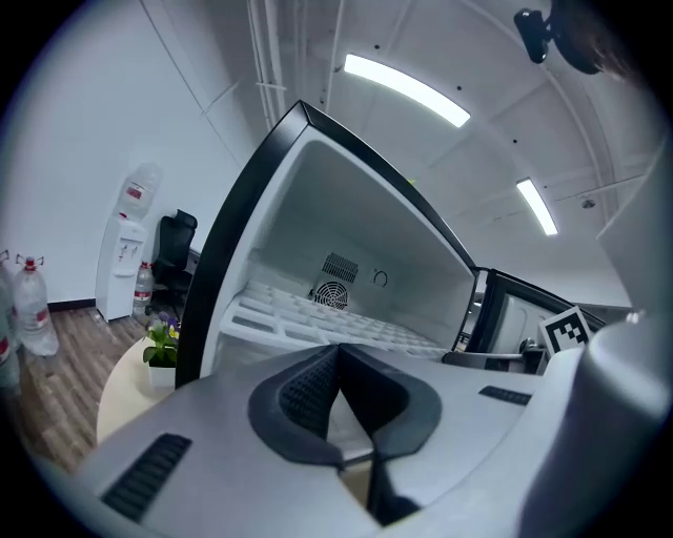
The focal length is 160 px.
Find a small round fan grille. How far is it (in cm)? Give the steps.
Location: (332, 294)
Edge pixels: (317, 289), (348, 298)
Size in the image = √((348 - 317)² + (298 - 289)²) = 32 px
Real size ≈ 7.7 cm
Depth = focal length · real size / size in the image = 160 · 7.7 / 32 = 38.5 cm
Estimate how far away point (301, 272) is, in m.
0.33
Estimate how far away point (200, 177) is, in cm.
145.2
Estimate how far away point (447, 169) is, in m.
2.27
